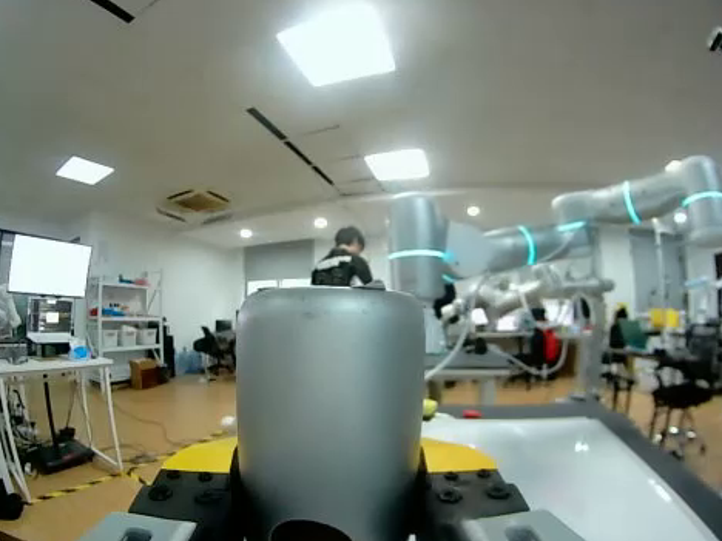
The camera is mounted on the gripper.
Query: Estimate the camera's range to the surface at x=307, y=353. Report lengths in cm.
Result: 7.0 cm
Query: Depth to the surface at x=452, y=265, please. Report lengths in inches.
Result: 23.5 in
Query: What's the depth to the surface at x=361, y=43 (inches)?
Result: 63.3 in
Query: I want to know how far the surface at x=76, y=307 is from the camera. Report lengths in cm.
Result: 331.4 cm
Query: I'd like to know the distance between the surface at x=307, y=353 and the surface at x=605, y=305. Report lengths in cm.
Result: 250.6 cm
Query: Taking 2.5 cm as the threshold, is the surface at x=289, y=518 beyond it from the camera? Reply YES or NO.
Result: YES
